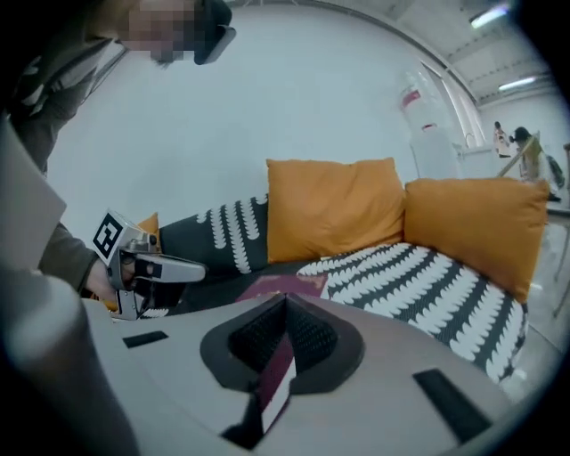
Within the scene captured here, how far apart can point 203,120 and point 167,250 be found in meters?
0.659

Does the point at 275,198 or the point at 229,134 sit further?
the point at 229,134

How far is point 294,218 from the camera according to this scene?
426 mm

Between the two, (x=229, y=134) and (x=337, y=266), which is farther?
(x=229, y=134)

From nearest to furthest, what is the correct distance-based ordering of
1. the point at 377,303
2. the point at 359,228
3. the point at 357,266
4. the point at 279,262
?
the point at 377,303 → the point at 357,266 → the point at 359,228 → the point at 279,262

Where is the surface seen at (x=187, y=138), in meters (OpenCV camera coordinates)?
(-0.530, -0.483, 0.556)

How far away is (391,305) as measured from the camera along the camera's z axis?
173 millimetres

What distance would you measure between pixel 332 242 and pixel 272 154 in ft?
1.654

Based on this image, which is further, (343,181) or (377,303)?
(343,181)

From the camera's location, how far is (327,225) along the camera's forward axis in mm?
405

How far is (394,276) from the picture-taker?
0.231 metres

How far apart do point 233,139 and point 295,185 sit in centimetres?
44.4

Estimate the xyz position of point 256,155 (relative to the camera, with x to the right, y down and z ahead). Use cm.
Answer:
(-14.9, -37.0, 63.6)

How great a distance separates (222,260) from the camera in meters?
0.479

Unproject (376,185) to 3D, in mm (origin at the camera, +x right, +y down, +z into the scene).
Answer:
(312, -142, 398)

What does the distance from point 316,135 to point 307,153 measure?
110 mm

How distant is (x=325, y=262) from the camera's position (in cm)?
38.1

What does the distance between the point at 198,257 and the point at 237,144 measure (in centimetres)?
56.2

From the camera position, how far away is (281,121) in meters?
0.562

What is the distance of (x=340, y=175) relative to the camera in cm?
43.8

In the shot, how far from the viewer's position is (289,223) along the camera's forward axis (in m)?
0.431

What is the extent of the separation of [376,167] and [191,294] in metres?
0.826

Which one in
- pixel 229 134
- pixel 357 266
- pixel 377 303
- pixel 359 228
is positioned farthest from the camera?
pixel 229 134
